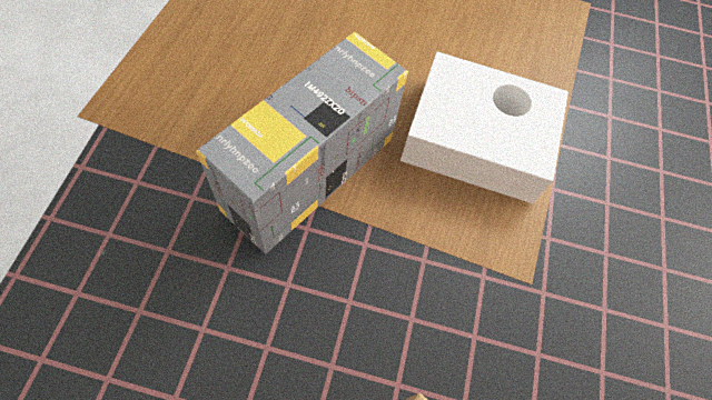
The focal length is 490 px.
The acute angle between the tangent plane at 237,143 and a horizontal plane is 0 deg.
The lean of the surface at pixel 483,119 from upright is 90 deg.
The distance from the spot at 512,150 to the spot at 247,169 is 16 cm.
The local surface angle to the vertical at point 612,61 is 90 deg.
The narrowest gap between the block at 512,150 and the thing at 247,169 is 1 cm.
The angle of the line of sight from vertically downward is 27 deg.
